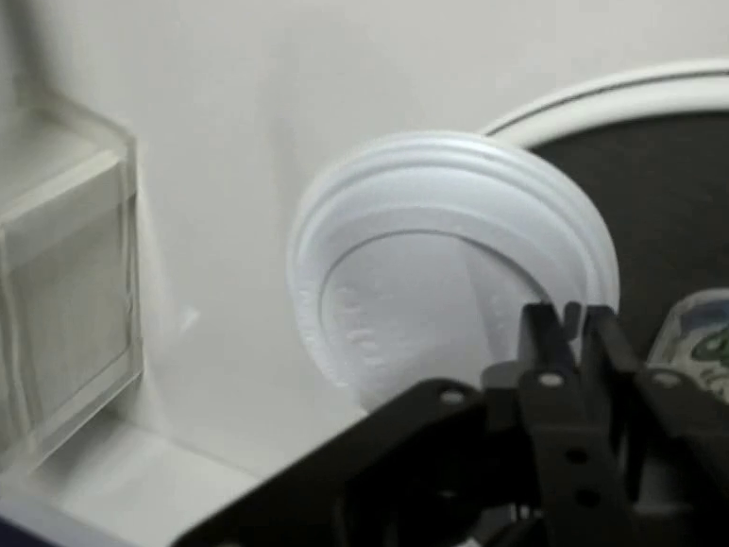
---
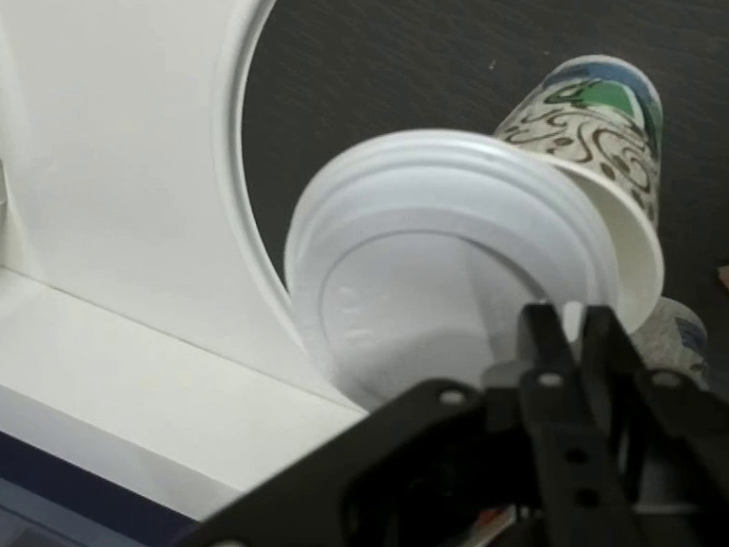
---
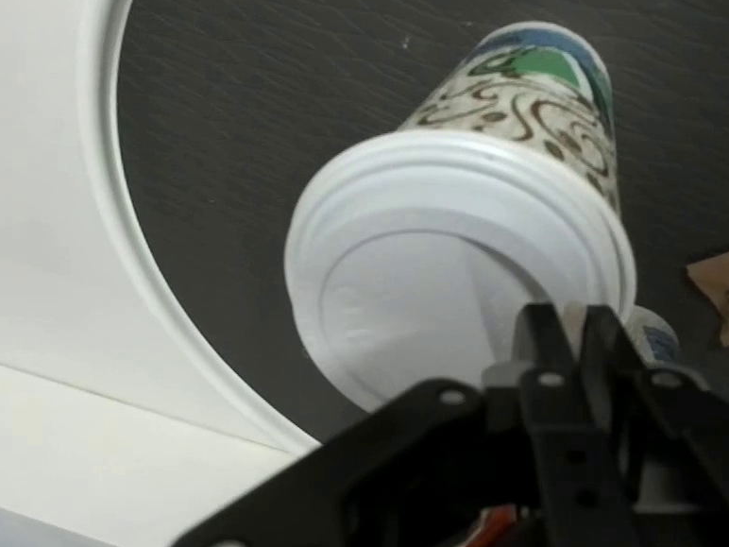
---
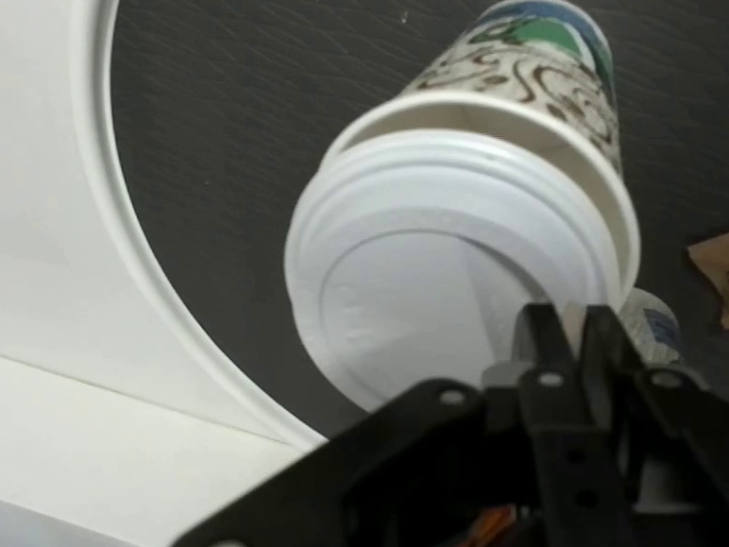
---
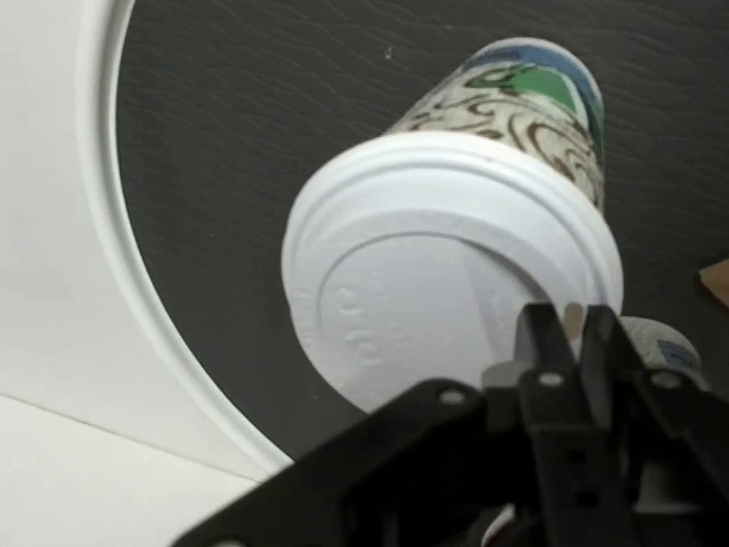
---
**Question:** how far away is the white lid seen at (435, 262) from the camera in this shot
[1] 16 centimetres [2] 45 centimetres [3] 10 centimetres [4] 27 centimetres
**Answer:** [1] 16 centimetres

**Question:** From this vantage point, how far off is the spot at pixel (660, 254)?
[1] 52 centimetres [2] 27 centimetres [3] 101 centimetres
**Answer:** [2] 27 centimetres

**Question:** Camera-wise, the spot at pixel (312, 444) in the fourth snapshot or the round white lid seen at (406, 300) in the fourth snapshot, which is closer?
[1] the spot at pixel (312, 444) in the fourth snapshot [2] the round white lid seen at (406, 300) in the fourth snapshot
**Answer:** [2] the round white lid seen at (406, 300) in the fourth snapshot

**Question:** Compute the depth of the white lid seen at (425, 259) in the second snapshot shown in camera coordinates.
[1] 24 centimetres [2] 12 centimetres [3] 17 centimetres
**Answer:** [3] 17 centimetres

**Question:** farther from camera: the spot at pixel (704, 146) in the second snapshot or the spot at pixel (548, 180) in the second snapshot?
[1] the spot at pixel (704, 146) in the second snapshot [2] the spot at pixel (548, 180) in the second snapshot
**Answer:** [1] the spot at pixel (704, 146) in the second snapshot

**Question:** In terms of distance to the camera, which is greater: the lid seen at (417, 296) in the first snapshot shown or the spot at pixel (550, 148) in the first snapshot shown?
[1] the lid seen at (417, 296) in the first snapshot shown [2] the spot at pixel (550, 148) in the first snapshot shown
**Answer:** [2] the spot at pixel (550, 148) in the first snapshot shown

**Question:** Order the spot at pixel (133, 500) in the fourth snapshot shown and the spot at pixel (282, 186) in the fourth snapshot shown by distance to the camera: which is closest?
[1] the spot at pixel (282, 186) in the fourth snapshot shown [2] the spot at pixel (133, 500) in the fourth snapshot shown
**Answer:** [1] the spot at pixel (282, 186) in the fourth snapshot shown

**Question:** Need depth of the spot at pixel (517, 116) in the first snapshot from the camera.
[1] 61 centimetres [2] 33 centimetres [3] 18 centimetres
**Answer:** [2] 33 centimetres

